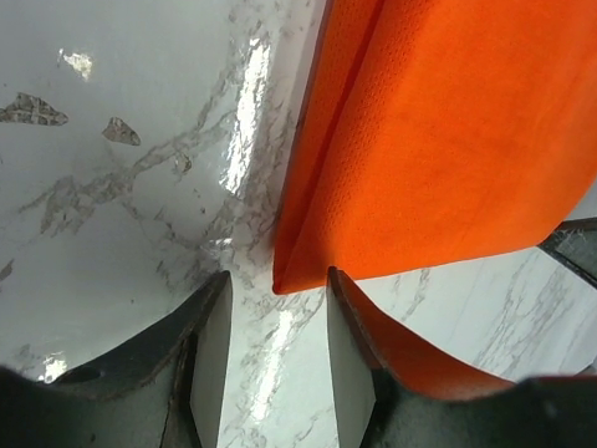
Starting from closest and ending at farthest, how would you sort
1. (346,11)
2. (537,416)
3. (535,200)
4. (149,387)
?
(537,416), (149,387), (346,11), (535,200)

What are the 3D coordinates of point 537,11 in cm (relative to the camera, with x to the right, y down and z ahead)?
(8.1, -7.2, 16.6)

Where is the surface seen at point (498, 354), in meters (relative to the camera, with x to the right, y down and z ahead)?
(0.154, 0.101, 0.381)

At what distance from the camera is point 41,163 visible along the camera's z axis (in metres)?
0.101

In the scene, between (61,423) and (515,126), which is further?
(515,126)

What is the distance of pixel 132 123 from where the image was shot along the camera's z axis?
0.110 metres

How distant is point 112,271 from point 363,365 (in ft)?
0.242

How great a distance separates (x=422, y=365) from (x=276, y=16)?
9.0cm

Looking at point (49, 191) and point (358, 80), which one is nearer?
point (49, 191)

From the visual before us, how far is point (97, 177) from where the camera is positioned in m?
0.110

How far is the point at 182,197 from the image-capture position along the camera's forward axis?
0.128 meters

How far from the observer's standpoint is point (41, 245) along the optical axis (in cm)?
10.9

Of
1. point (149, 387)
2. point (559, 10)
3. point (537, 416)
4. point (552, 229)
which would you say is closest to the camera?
point (537, 416)

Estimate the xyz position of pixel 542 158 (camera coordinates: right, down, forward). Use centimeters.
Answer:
(11.1, -3.0, 22.4)

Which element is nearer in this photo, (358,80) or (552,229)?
(358,80)

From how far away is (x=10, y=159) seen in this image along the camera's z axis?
0.097 m

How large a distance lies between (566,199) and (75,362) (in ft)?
0.849

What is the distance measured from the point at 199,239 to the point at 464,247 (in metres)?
0.129

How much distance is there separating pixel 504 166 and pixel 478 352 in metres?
0.190

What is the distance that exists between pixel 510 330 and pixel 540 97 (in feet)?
0.762

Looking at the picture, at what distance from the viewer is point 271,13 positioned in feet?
0.398

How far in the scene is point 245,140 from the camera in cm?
13.3

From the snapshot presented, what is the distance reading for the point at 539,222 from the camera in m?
0.263
